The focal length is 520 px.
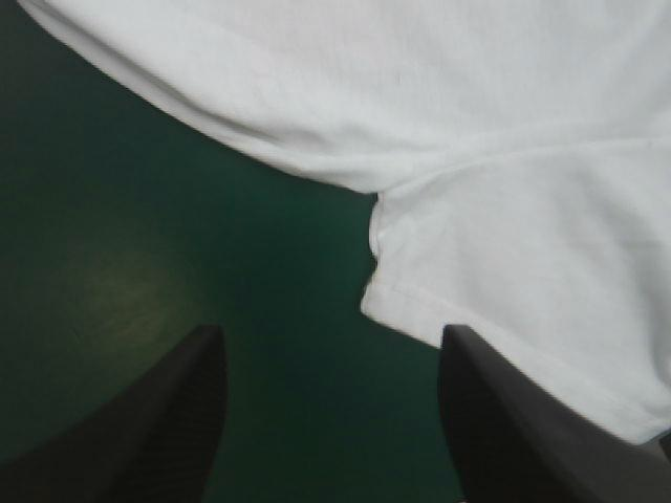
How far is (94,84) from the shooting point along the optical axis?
22.0 centimetres

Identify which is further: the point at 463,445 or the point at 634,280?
the point at 634,280

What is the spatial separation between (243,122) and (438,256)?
0.104m

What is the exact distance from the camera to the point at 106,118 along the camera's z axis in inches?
8.77

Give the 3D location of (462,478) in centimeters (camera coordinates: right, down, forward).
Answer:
(2.6, 5.0, 10.4)

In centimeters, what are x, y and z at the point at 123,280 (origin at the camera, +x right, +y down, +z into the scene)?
(-9.3, 2.4, 23.3)

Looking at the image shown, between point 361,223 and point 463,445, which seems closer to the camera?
point 463,445

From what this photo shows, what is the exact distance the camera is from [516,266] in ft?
0.773

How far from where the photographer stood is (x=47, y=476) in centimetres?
6.3

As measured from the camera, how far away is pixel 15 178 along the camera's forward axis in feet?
0.743

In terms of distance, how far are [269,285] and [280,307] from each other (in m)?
0.011

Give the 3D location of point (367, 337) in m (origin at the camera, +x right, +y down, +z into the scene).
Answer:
(0.017, 0.052, 0.239)

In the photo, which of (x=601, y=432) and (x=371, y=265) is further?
(x=371, y=265)

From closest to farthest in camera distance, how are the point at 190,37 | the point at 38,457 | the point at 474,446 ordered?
the point at 38,457 < the point at 474,446 < the point at 190,37

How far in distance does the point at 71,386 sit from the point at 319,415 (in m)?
0.114

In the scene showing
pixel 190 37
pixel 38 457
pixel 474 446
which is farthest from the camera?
pixel 190 37

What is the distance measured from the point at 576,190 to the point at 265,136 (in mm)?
139

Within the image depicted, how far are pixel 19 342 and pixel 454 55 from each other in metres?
0.231

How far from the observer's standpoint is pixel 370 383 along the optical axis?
243mm

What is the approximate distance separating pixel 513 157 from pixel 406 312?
84 mm

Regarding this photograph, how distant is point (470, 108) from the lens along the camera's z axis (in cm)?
22.6

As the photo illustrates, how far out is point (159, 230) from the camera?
0.230 m

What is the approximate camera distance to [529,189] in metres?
0.231
